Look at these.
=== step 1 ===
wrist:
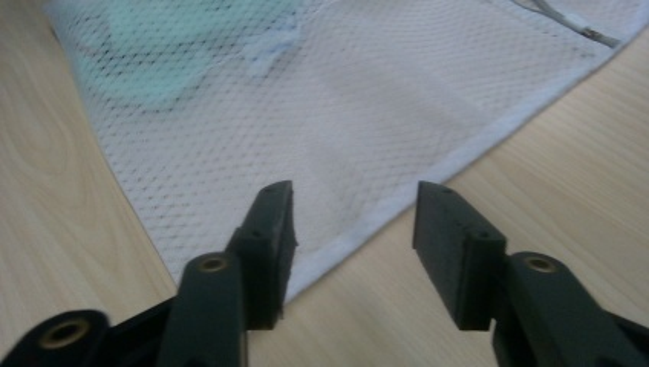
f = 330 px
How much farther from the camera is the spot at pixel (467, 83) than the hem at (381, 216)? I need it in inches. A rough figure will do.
2 inches
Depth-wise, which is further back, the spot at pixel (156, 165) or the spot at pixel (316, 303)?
the spot at pixel (156, 165)
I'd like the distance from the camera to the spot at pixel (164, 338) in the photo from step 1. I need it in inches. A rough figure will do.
2 inches
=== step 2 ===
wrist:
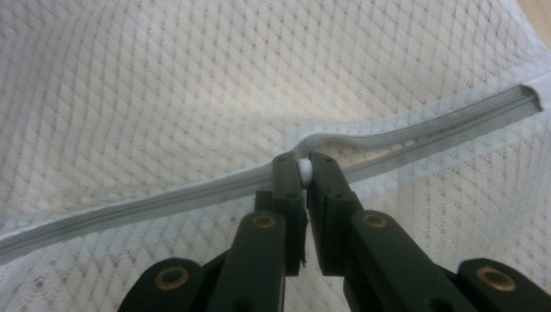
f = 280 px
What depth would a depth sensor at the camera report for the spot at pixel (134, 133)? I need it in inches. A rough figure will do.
5 inches
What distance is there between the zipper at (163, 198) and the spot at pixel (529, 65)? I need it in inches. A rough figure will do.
8 inches
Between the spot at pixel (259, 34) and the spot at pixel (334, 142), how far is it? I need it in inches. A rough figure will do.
3 inches
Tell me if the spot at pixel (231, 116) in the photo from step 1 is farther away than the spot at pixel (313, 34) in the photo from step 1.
no
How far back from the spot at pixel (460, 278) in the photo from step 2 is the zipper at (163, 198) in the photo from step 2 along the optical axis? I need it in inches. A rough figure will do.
3 inches
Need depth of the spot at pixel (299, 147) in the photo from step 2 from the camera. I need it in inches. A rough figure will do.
5 inches
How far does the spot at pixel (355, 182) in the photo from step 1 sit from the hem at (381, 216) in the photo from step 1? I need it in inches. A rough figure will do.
1 inch
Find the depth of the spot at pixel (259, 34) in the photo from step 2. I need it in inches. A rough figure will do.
6 inches
